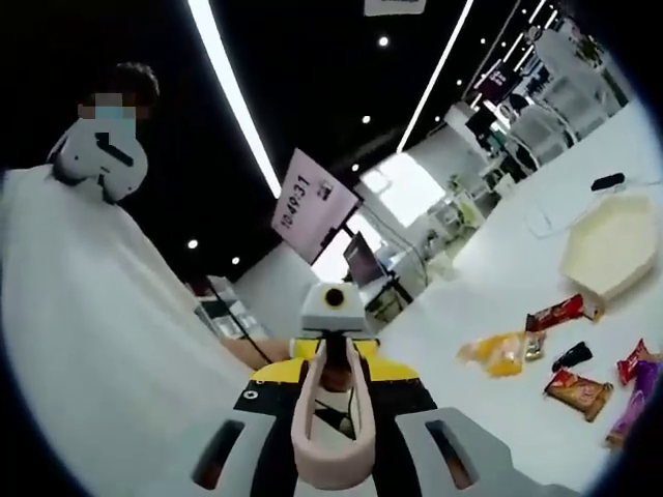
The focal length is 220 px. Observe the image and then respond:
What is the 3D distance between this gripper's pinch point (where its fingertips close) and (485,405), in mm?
216

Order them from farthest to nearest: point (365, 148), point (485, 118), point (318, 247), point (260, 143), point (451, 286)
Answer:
point (365, 148) > point (485, 118) > point (260, 143) > point (318, 247) > point (451, 286)

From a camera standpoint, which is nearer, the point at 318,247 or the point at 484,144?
the point at 318,247

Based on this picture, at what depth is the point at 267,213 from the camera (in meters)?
3.95

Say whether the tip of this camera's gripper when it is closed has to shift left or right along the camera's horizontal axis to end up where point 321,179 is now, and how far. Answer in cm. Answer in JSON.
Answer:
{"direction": "left", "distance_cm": 6.5}

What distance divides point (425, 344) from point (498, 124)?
4.26 m

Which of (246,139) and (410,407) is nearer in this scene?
(410,407)

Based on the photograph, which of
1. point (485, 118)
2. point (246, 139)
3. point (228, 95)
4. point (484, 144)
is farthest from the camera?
point (484, 144)

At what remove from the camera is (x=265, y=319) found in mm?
4312

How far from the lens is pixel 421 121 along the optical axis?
4.56 metres

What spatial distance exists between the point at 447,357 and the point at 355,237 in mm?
730

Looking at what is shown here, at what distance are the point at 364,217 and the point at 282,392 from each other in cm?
500.4

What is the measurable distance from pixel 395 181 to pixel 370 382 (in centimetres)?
542.9

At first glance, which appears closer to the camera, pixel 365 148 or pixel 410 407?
pixel 410 407

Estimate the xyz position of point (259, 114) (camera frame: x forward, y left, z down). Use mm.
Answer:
(2151, 923, -1742)

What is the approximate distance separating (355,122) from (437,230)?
2806 mm

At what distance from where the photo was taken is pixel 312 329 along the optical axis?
26.2 centimetres

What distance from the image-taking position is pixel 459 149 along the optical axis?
4.62 meters

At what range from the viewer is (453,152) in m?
4.66

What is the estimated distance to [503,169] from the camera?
263.3 centimetres

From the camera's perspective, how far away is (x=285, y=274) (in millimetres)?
4457

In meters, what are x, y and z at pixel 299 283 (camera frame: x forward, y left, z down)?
(4.385, 0.714, 0.527)

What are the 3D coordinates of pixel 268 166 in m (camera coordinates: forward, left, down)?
(2.396, 0.798, -1.094)

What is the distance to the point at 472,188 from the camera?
3.13 meters

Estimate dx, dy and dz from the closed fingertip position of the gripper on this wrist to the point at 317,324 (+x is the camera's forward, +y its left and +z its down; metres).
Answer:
(0.133, 0.033, 0.028)

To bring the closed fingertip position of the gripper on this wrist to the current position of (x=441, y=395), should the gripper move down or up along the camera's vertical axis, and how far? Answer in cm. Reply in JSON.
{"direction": "down", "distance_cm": 15.3}

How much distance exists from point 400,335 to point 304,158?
0.72 m
